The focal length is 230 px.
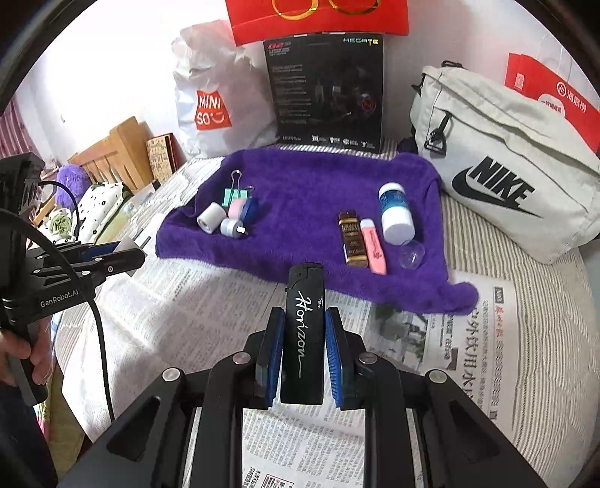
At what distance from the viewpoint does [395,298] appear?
194 mm

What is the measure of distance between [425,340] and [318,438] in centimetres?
12.8

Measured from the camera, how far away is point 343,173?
1.099ft

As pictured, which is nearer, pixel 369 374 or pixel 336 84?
pixel 369 374

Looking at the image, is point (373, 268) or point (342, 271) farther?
point (373, 268)

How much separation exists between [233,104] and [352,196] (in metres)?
0.271

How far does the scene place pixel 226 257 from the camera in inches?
9.78

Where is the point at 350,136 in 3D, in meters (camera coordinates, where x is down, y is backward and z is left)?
(-0.222, -0.386, -0.084)

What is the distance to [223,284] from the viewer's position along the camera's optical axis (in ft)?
0.815

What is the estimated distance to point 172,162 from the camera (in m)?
0.698

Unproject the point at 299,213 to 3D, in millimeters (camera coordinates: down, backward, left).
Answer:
(-54, -297, 7)

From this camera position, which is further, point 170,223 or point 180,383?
point 170,223

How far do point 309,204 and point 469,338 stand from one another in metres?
0.255

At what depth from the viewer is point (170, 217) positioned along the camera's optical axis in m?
0.278

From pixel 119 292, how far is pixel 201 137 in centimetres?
33.9

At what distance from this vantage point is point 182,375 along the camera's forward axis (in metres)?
0.064

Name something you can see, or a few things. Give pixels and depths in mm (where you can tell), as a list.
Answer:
- black lighter [304,334]: 110 mm
- clear cap [411,254]

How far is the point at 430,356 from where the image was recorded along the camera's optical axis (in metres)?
0.172
